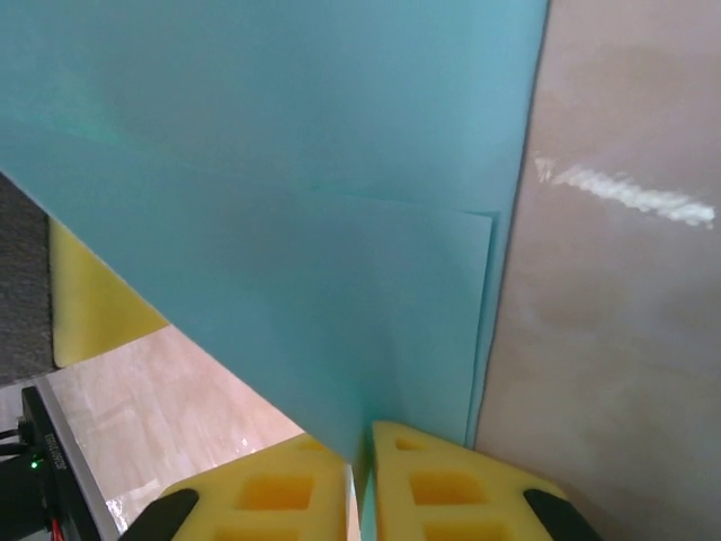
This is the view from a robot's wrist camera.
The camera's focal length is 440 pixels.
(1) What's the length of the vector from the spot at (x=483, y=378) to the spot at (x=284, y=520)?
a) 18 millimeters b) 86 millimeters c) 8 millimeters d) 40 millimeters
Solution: d) 40 millimeters
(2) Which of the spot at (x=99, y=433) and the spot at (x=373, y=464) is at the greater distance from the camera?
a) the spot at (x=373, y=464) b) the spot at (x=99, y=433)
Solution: b) the spot at (x=99, y=433)
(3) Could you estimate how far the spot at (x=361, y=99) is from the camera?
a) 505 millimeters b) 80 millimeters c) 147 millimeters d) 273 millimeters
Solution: b) 80 millimeters
